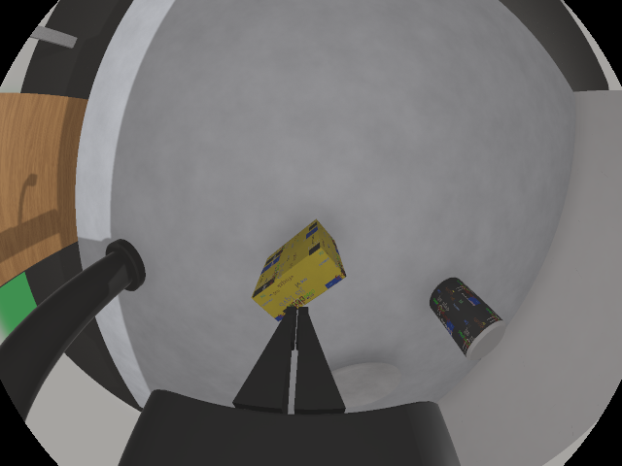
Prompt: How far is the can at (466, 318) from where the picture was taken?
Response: 19.8 centimeters

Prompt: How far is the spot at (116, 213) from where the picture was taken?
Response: 24.0 centimeters

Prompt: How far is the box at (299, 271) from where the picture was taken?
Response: 17.1 centimeters

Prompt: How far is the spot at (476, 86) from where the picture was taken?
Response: 18.8 centimeters

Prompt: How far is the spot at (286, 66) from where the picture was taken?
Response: 19.2 centimeters

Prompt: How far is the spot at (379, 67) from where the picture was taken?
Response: 19.1 centimeters

